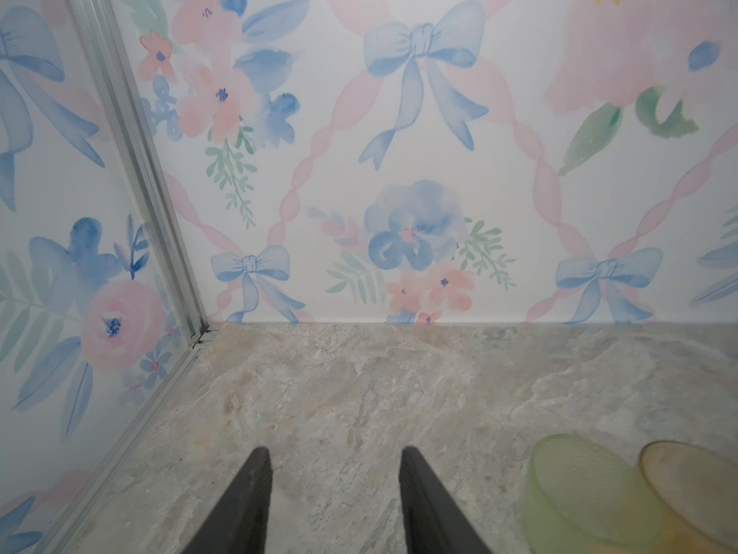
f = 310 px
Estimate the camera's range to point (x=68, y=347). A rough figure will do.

About 330 mm from the camera.

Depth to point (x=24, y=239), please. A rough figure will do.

288 mm, roughly.

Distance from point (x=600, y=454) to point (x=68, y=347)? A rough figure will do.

Estimated: 539 mm.

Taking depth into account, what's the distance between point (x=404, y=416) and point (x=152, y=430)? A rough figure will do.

About 309 mm, straight-line.

